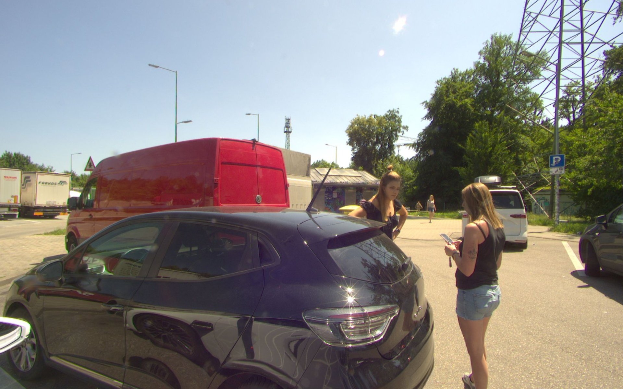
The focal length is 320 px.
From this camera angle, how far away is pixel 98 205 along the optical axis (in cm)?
725

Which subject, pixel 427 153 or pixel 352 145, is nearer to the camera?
pixel 427 153

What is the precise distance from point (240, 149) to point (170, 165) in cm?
137

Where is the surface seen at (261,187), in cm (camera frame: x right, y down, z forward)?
(-89, -21, 560)

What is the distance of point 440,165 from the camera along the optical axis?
48671 mm

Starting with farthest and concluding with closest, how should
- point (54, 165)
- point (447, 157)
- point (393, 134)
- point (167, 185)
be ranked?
1. point (54, 165)
2. point (393, 134)
3. point (447, 157)
4. point (167, 185)

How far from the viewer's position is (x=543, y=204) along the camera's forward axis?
37.0 m

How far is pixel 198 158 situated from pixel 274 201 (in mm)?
1502

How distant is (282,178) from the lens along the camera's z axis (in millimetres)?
6124

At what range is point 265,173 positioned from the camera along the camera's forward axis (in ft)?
18.8

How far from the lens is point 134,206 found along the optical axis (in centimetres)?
619

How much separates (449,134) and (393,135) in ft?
42.6

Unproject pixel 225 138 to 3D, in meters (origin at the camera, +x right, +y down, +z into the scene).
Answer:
(-1.40, -0.96, 5.13)

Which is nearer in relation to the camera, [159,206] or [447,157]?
[159,206]

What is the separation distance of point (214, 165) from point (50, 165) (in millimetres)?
98774

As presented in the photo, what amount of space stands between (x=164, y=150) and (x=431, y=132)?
164 ft

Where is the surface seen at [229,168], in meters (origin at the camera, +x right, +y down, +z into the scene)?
(-1.33, -0.50, 5.12)

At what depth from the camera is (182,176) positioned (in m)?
5.36

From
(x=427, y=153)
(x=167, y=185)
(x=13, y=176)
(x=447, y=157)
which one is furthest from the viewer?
(x=427, y=153)

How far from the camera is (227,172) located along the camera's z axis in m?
5.08

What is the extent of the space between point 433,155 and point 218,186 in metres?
53.3

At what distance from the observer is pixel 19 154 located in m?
67.2

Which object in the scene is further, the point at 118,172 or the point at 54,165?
the point at 54,165
